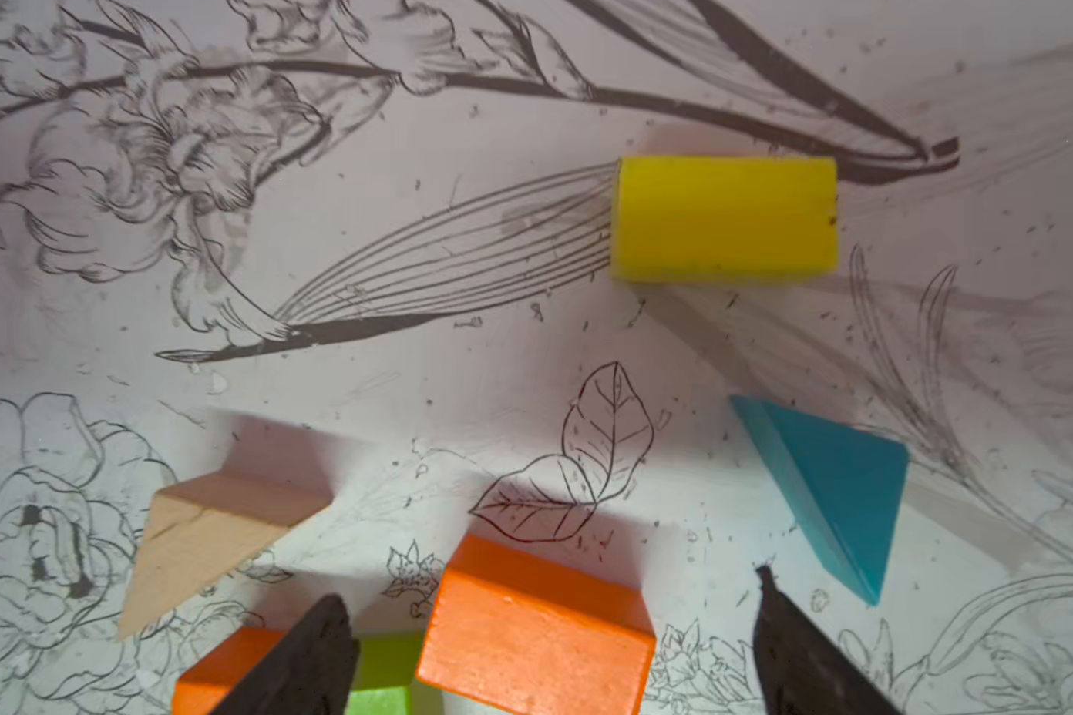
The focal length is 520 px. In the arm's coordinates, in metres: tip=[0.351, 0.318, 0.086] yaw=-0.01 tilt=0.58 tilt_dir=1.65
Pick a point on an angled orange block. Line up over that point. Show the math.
Angled orange block: pixel (536, 658)
Going straight down, the gripper lands at: (566, 524)
Offset right in the picture ≈ -0.007 m
Offset up in the picture ≈ -0.026 m
Picture right, in the arm's axes = (cos(yaw), sin(yaw)) = (cos(-0.01), sin(-0.01)) = (1.000, -0.010)
Picture up, in the arm's axes = (-sin(yaw), cos(yaw)) = (0.010, 1.000)
Move = offset right * picture right + offset up * picture up = -0.007 * (1.000, -0.010) + (-0.026) * (0.010, 1.000) = (-0.007, -0.026) m
New position = tip + move = (0.351, 0.318) + (-0.007, -0.026) = (0.344, 0.292) m
Distance to move = sqrt((-0.007)^2 + (-0.026)^2) = 0.027 m
Lined up already (within 0.02 m)? 0.027 >= 0.02, so no
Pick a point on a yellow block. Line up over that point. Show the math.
Yellow block: pixel (727, 219)
Going straight down, the gripper lands at: (566, 524)
Offset right in the picture ≈ 0.046 m
Offset up in the picture ≈ 0.084 m
Picture right, in the arm's axes = (cos(yaw), sin(yaw)) = (cos(-0.01), sin(-0.01)) = (1.000, -0.010)
Picture up, in the arm's axes = (-sin(yaw), cos(yaw)) = (0.010, 1.000)
Move = offset right * picture right + offset up * picture up = 0.046 * (1.000, -0.010) + 0.084 * (0.010, 1.000) = (0.047, 0.084) m
New position = tip + move = (0.351, 0.318) + (0.047, 0.084) = (0.398, 0.402) m
Distance to move = sqrt(0.047^2 + 0.084^2) = 0.096 m
Lined up already (within 0.02 m)? 0.096 >= 0.02, so no
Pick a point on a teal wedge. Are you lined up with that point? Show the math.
Teal wedge: pixel (832, 488)
Going straight down, the gripper lands at: (566, 524)
Offset right in the picture ≈ 0.073 m
Offset up in the picture ≈ 0.016 m
Picture right, in the arm's axes = (cos(yaw), sin(yaw)) = (cos(-0.01), sin(-0.01)) = (1.000, -0.010)
Picture up, in the arm's axes = (-sin(yaw), cos(yaw)) = (0.010, 1.000)
Move = offset right * picture right + offset up * picture up = 0.073 * (1.000, -0.010) + 0.016 * (0.010, 1.000) = (0.073, 0.015) m
New position = tip + move = (0.351, 0.318) + (0.073, 0.015) = (0.424, 0.333) m
Distance to move = sqrt(0.073^2 + 0.015^2) = 0.075 m
Lined up (within 0.02 m)? 0.075 >= 0.02, so no
